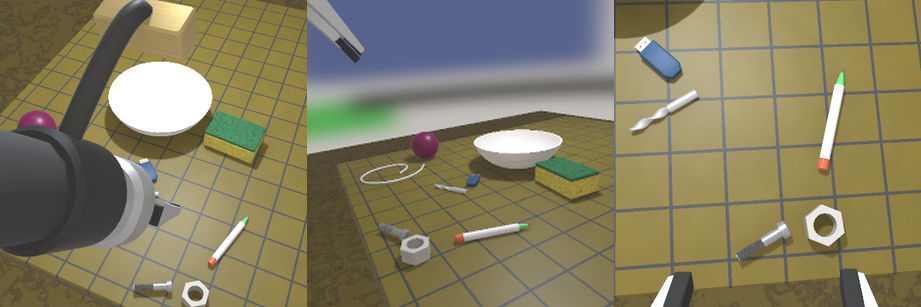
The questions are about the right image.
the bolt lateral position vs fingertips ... Left: 1.2 centimeters.
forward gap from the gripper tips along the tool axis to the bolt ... 18.0 centimeters.
